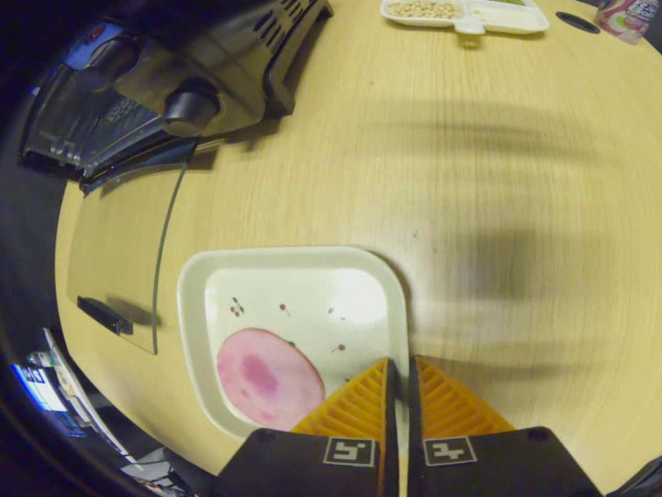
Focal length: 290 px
Compared with the plate at (291, 282), point (229, 132) is farther from the lens by 0.047 meters.
Between point (253, 248) and point (513, 327), the one that comes first in depth is point (513, 327).
distance from the plate at (291, 282) to point (253, 248) is roughly 0.041 meters
From where the picture was taken, point (434, 210) is about 0.145 meters away.
Looking through the camera, point (546, 132) is about 0.124 meters away.
Point (373, 210) has a depth from the camera of 0.158 meters.
The camera is separated from point (271, 97) by 0.166 meters.
